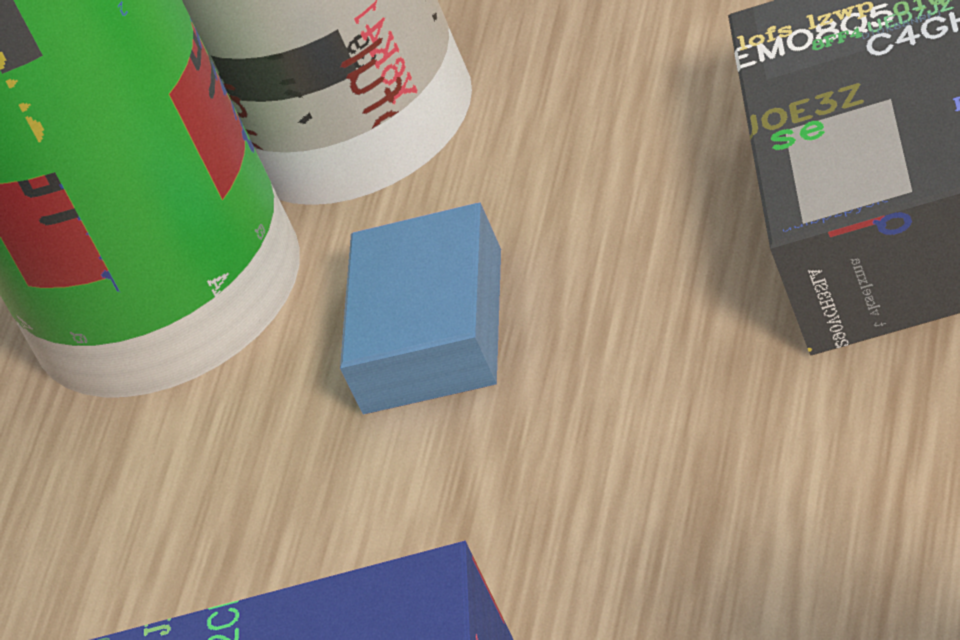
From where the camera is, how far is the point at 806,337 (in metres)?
0.670

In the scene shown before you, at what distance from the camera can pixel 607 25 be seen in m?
0.768

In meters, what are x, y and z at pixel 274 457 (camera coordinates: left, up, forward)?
(0.040, -0.027, 0.703)

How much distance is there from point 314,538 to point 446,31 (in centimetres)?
12.8

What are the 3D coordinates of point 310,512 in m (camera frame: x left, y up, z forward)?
(0.032, -0.037, 0.689)

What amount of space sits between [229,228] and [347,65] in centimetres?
4.3

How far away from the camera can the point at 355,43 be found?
731 mm

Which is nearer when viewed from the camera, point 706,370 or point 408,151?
point 706,370

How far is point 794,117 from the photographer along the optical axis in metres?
0.679

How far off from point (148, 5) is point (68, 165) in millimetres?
34

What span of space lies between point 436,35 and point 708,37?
57 millimetres

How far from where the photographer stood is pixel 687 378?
2.234 feet

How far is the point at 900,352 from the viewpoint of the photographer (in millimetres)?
667

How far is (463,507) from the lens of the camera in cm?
67.6

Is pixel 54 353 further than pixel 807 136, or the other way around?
pixel 54 353

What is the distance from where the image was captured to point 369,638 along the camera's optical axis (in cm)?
53.9

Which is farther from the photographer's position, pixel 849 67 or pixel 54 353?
pixel 54 353

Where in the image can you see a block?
(422,309)
